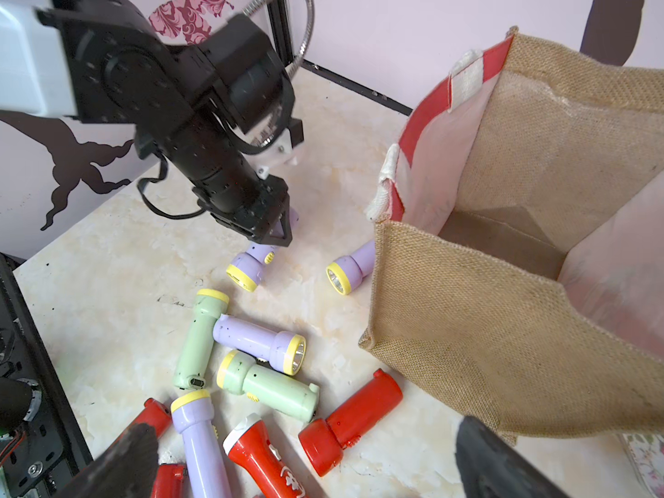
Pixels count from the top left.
Question: If the robot turned its wrist camera as little as possible so that the bag @ (559, 210) just slipped out of view, would it turn right or left?
Answer: Left

Question: Reading the image line by line, starting at the top like a page of text, which of the lilac flashlight @ (245, 269) or the red flashlight @ (328, 435) comes later?
Answer: The red flashlight

Question: Which gripper side, left or right, should face away from the lilac flashlight @ (245, 269) for a sideways push, as the camera sees it?
Answer: Right

